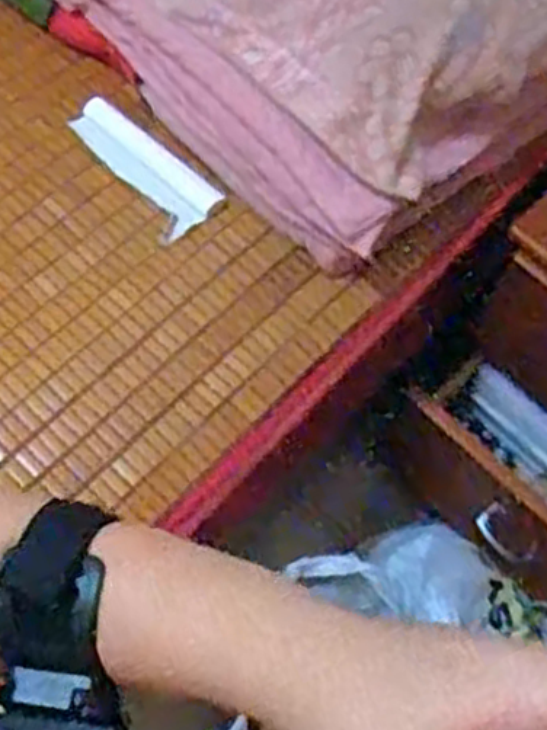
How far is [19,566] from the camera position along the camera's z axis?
329mm

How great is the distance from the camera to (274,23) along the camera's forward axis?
1.035 m

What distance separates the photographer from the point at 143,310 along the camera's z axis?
3.349 feet

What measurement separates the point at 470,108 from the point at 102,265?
0.412m

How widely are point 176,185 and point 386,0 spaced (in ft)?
0.960

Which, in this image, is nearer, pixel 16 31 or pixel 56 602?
pixel 56 602

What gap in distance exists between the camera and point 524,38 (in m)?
1.045

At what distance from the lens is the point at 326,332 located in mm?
1036

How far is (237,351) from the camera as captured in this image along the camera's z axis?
1.012 metres

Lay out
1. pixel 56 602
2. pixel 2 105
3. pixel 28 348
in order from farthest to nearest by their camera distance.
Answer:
pixel 2 105 → pixel 28 348 → pixel 56 602

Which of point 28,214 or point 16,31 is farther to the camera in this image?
point 16,31

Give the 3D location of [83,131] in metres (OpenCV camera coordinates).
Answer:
(-0.216, -0.266, 1.108)

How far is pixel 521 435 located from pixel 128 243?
0.627 metres

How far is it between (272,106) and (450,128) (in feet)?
0.596

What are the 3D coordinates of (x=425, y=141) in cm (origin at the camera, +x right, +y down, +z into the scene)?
(15.2, -22.4, 100.3)

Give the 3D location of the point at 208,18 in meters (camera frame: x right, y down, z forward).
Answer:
(-0.069, -0.377, 1.057)

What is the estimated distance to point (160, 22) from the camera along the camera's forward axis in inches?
43.14

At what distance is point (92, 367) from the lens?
974 mm

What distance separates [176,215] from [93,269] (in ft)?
0.354

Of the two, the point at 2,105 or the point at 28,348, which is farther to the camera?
the point at 2,105

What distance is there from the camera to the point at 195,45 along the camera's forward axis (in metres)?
1.073

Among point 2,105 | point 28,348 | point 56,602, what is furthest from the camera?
point 2,105

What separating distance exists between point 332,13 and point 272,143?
144mm
